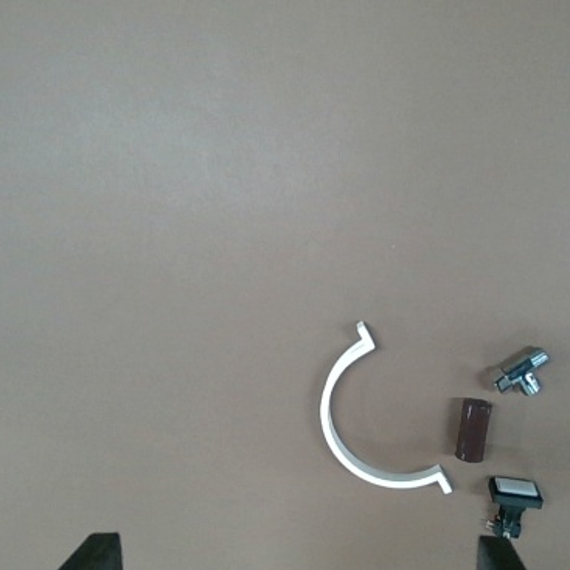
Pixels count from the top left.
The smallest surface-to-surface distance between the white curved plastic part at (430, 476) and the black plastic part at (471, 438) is 1.9 centimetres.
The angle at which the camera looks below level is 80 degrees.
